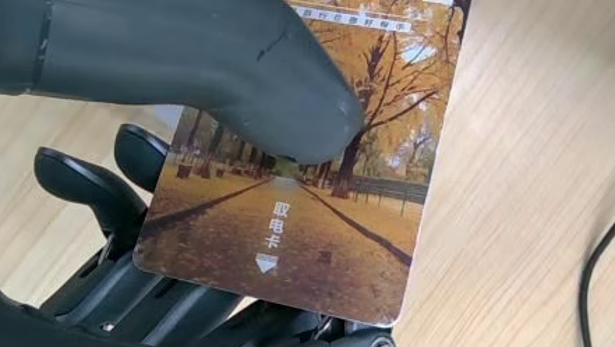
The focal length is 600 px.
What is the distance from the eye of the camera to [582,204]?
312 mm

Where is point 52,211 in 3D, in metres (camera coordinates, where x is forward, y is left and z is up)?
(0.263, 0.109, -0.017)

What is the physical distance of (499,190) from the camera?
0.987ft

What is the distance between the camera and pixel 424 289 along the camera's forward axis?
11.64 inches

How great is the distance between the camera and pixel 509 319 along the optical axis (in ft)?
1.015

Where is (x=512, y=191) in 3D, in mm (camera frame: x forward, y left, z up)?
(303, -105, -9)

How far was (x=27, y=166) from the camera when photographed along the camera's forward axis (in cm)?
25.9

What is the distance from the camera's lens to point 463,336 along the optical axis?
30.4 cm

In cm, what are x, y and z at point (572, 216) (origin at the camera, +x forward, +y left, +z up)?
(31.2, -14.2, -2.3)

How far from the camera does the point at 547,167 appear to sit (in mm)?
306

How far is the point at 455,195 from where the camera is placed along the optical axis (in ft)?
0.969

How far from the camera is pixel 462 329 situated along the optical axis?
30.3 cm
